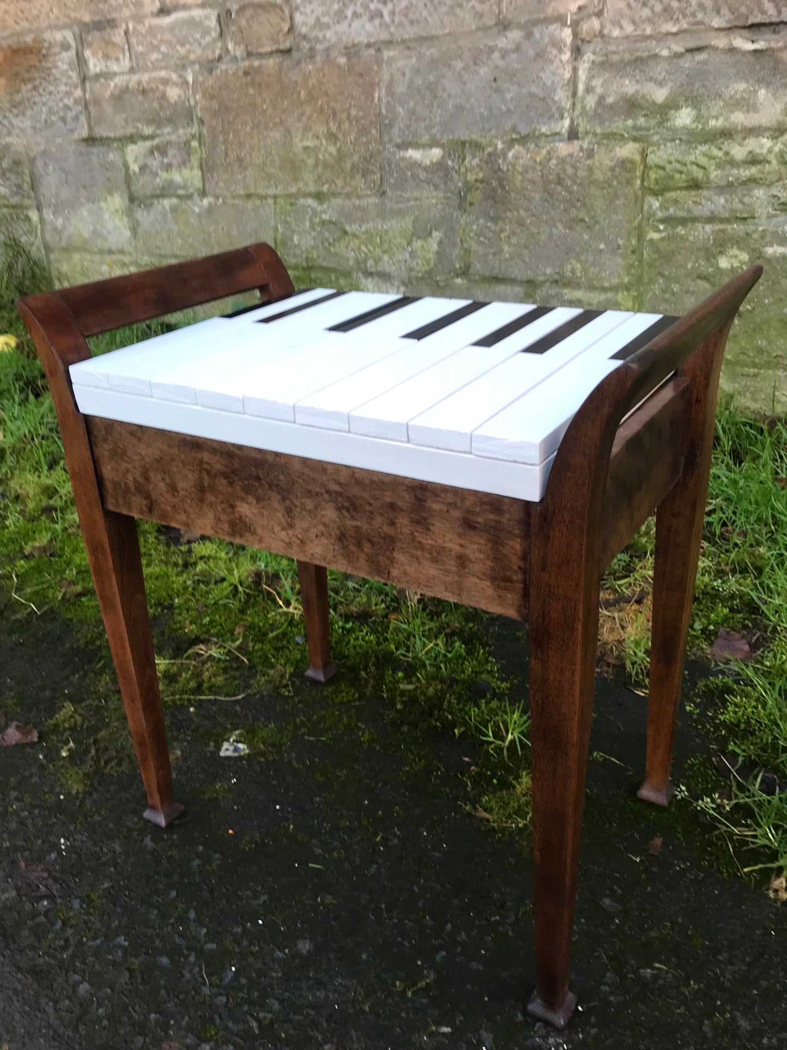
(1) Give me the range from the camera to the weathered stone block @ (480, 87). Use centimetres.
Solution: 230.3 centimetres or so.
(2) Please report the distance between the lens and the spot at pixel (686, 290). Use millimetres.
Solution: Maybe 2265 millimetres.
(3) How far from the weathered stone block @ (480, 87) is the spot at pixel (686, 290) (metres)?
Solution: Best guess: 0.521 metres.
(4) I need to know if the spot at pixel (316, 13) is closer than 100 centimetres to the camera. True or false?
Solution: false
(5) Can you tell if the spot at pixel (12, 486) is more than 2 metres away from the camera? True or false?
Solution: true
